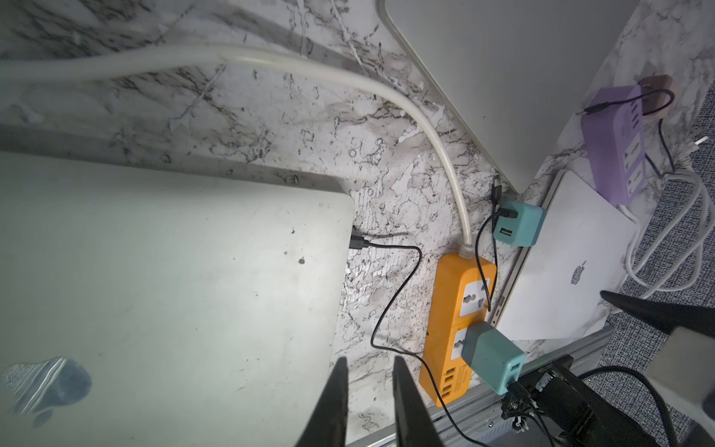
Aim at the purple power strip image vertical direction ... Up
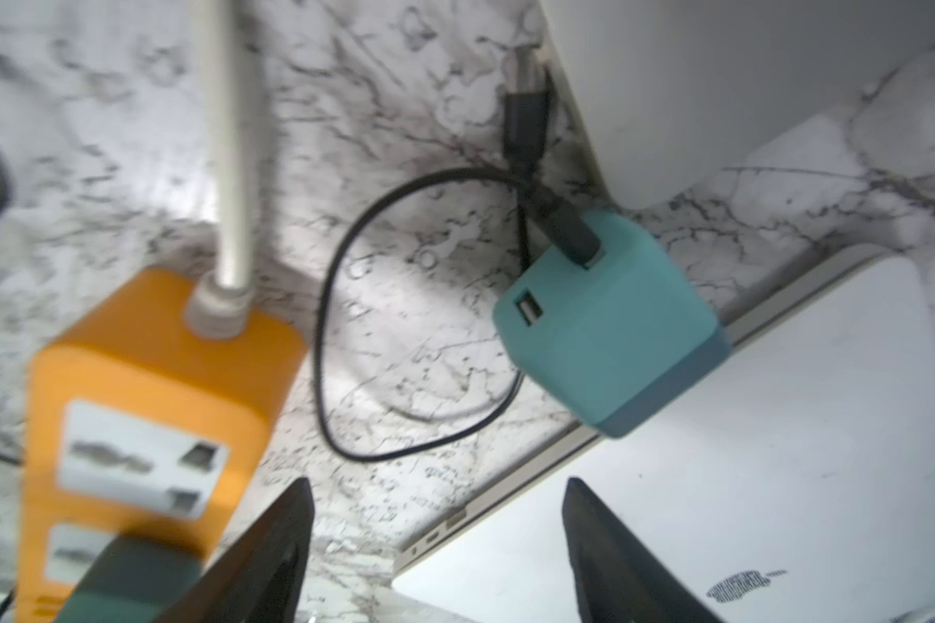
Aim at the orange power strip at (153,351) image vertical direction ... Up
